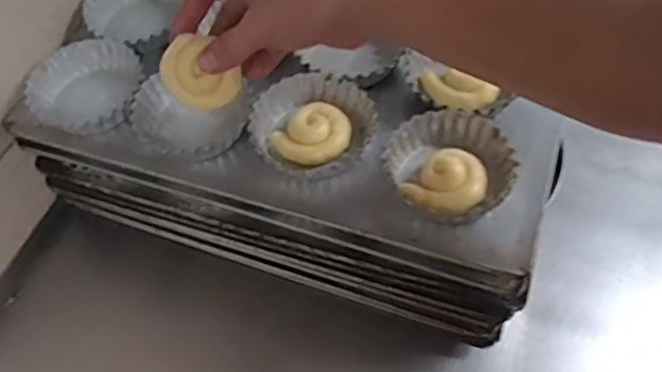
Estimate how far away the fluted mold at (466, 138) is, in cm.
48.5
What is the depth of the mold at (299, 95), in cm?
51.6
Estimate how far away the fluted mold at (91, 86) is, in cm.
55.6
